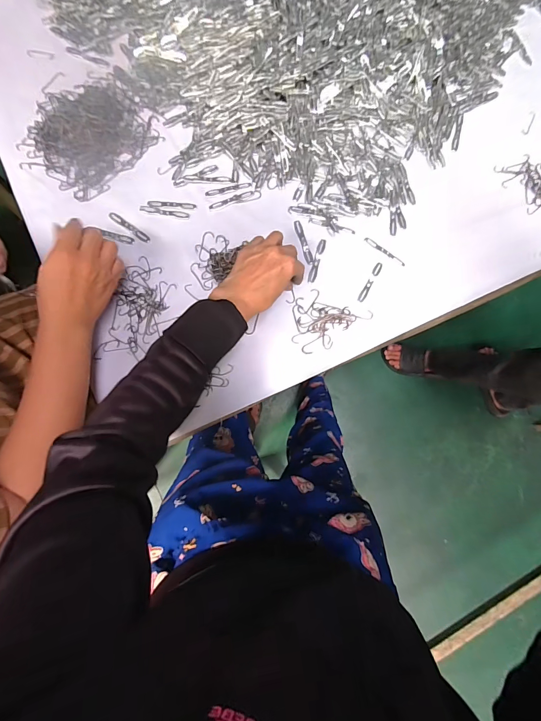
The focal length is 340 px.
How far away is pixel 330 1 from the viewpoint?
19.48 inches

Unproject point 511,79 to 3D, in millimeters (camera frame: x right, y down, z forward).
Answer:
(395, -461, 563)

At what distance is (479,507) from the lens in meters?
1.207

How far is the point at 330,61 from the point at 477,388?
1.135 metres

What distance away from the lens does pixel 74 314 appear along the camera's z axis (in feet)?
1.250

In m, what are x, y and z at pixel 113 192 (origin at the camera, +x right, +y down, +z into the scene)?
(-0.229, -0.246, 0.501)

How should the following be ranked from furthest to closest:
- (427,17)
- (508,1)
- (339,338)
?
1. (508,1)
2. (427,17)
3. (339,338)

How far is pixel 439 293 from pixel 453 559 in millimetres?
1087

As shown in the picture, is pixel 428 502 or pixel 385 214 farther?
pixel 428 502

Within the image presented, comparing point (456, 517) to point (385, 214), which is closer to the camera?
point (385, 214)

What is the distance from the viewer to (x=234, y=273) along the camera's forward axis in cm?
40.0

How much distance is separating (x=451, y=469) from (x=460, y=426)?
0.159m

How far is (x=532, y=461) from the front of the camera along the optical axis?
4.061 ft

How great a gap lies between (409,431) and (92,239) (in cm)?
116.6

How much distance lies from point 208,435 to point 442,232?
0.509 m

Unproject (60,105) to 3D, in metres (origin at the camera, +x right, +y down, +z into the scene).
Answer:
(-0.313, -0.379, 0.511)

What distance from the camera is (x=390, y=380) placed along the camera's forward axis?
1.241 metres

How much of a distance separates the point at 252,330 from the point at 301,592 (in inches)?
12.17

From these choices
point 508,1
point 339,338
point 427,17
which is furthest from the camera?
point 508,1

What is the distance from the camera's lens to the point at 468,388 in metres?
1.244

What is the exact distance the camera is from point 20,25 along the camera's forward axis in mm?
538

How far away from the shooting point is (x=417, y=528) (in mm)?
1186

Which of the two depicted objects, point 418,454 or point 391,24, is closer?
point 391,24
